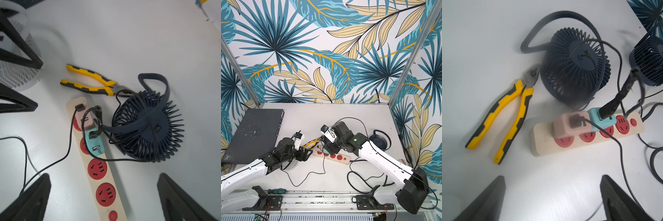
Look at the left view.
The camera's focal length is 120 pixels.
In the approach direction, what's the distance between the fingertips and the power strip located at column 98, row 172? Report lengths in cm. No need to be exact. Number only. -> 10
What's the lateral misalignment of the power strip located at column 98, row 172 relative to the jaws? Report lengths in cm. No need to be exact. Number only. Positive means right. -> -1
How far the fingers are from the navy desk fan located at column 146, row 131? Report lengths in cm. No need to be exact. Number only. -> 15
In this wrist-cam shot, is the teal adapter located at column 95, row 143 on the left or the right side of the fingers? -> left
